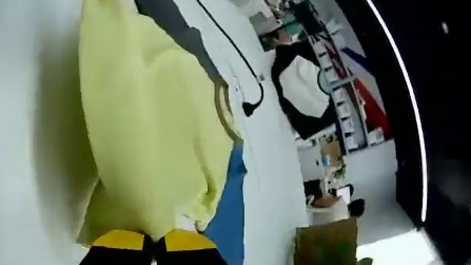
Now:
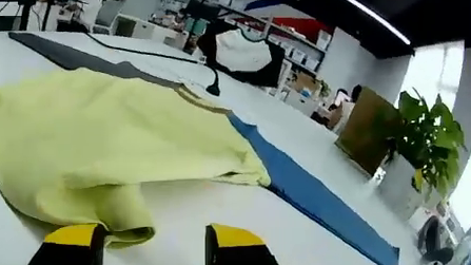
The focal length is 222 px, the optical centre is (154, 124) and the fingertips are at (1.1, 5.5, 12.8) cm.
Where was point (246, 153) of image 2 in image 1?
[216, 191]
